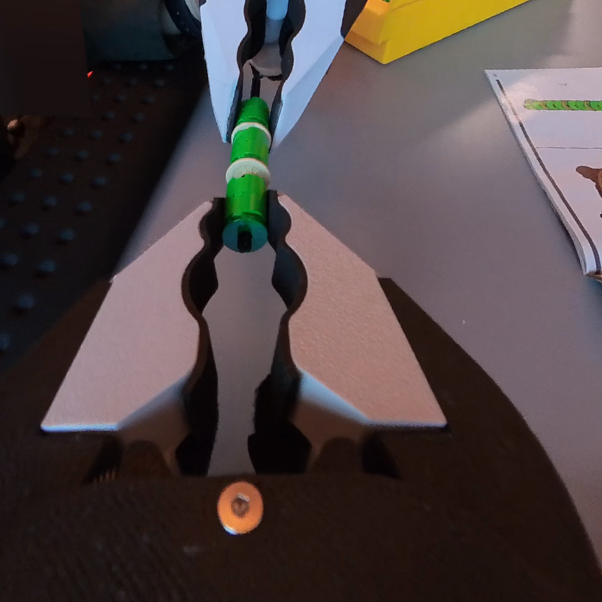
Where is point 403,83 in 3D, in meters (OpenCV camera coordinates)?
(0.083, -0.180, 0.307)

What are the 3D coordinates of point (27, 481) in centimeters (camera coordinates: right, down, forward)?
(-4.0, 2.6, 5.7)

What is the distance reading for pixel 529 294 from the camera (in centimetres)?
22.3

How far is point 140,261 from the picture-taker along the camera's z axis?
0.315 ft

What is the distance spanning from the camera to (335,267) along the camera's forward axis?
0.101 meters

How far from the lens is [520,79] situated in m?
0.311

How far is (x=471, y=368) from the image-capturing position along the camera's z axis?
82 millimetres

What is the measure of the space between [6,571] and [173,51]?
0.344 meters

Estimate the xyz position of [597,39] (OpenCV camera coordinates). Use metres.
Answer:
(0.254, -0.229, 0.341)

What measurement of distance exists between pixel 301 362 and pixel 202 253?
0.138 feet

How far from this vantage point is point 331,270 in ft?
0.328

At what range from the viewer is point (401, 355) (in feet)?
0.269

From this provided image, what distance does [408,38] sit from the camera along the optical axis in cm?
30.5

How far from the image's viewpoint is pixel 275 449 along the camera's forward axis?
18.2cm
